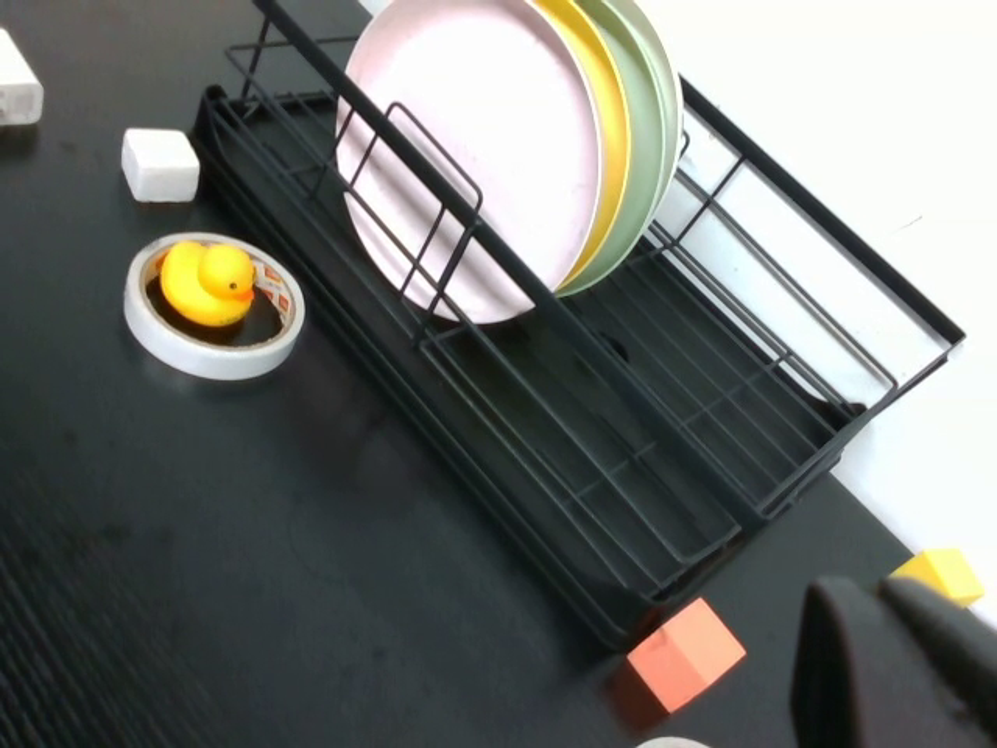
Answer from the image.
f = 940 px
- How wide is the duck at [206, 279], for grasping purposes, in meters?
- 0.05 meters
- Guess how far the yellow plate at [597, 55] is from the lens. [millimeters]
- 497 millimeters
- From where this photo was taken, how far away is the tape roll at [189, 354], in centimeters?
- 48 centimeters
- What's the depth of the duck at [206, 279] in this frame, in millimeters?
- 500 millimeters
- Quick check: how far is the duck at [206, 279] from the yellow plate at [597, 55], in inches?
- 9 inches
